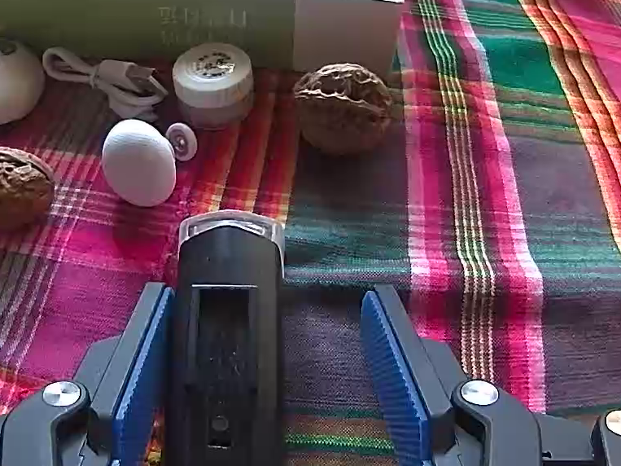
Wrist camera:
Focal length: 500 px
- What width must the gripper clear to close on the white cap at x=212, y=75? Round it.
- About 1 in, judging by the image.
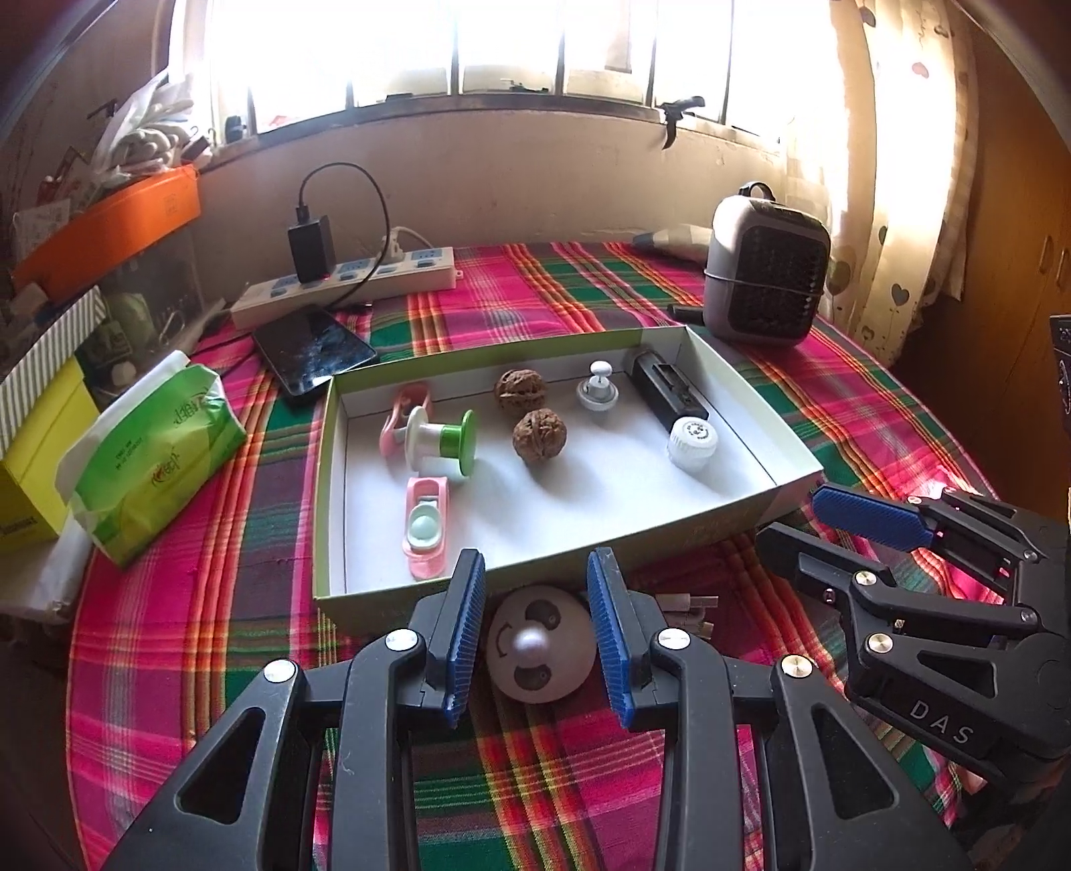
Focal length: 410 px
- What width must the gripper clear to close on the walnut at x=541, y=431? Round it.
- About 1 in, judging by the image.
